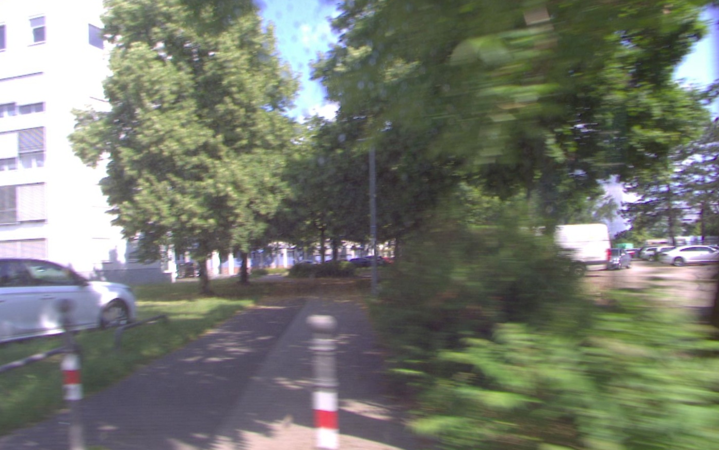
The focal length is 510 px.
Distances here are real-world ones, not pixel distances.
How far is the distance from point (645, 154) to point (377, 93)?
56.2ft

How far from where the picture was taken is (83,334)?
7998mm

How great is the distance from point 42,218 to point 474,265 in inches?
1235

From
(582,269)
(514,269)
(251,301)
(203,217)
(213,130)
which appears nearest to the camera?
(582,269)

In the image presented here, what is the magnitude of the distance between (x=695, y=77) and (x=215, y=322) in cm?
928

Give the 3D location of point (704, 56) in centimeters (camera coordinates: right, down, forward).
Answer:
(165, -77, 243)

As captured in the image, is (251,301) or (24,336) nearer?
(24,336)

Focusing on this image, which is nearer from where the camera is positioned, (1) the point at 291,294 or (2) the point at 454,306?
(2) the point at 454,306

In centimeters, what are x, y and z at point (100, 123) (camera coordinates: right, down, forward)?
(-861, -324, 1701)

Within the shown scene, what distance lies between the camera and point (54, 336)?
25.5 feet

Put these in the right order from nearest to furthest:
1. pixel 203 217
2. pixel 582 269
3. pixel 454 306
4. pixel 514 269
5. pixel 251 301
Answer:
1. pixel 582 269
2. pixel 454 306
3. pixel 514 269
4. pixel 251 301
5. pixel 203 217

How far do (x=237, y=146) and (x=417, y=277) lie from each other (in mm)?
15353

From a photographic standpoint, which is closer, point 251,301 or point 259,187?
point 251,301

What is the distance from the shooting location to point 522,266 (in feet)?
15.7

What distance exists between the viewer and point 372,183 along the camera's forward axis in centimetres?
1713

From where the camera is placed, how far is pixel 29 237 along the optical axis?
2960cm

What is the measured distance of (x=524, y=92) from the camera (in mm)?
3172

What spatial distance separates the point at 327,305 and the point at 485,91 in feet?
34.9

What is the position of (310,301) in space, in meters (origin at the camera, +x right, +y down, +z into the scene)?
(-1.34, 2.02, 13.83)

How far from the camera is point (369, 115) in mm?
3434

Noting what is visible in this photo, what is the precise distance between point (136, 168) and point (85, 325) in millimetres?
8159

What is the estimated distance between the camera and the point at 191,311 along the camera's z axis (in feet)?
38.5

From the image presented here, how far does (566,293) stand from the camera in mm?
3083
